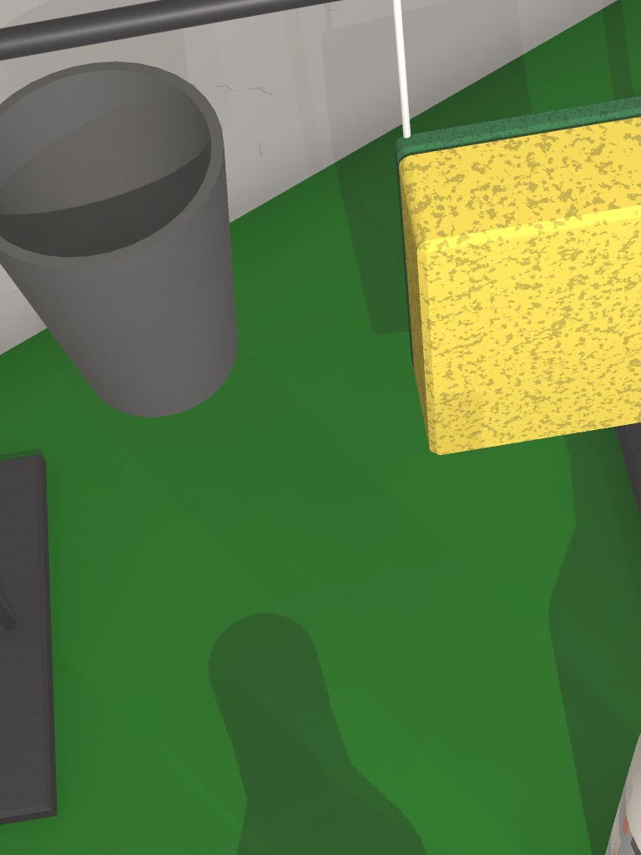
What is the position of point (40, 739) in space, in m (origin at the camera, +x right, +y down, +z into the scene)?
(-0.110, 0.123, 0.545)

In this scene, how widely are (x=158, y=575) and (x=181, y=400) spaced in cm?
21.3

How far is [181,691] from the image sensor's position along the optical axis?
561mm

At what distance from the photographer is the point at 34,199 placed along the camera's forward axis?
1.209 feet

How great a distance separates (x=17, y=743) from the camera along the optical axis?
54.5cm

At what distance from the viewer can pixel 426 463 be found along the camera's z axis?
0.603 metres

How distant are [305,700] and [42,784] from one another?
107 mm

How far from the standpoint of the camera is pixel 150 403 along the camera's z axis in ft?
1.273

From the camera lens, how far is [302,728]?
548 mm

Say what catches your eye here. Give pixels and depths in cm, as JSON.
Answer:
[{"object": "sponge", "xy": [524, 274], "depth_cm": 35.1}]

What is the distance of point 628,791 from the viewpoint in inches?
15.70

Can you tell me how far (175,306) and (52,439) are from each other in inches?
11.69

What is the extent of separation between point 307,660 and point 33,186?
0.262m

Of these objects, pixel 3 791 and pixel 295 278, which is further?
pixel 295 278

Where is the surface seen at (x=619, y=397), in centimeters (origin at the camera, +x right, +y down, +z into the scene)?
(8.9, -0.9, 40.9)

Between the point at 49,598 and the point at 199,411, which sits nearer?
the point at 49,598

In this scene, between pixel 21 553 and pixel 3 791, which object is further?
pixel 21 553

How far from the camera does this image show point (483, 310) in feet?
1.188
